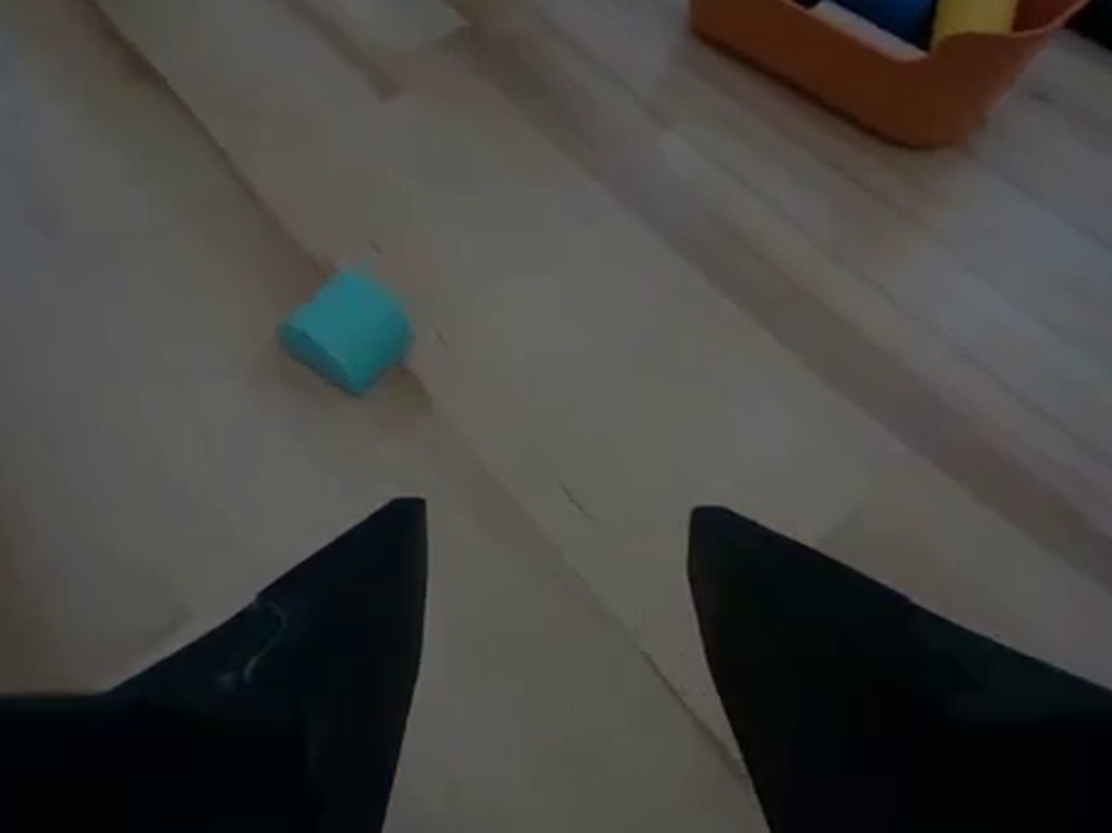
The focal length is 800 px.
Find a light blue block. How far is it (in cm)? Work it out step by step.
Location: (344, 331)
Edges: (314, 369), (394, 294)
Apparent size = √((394 − 314)² + (369 − 294)²) = 110 px
Real size ≈ 3.5 cm
Distance = focal length × real size ÷ apparent size = 800 × 3.5 ÷ 110 = 25.5 cm
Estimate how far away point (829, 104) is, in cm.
34.5
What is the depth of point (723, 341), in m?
0.276
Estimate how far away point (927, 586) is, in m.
0.229
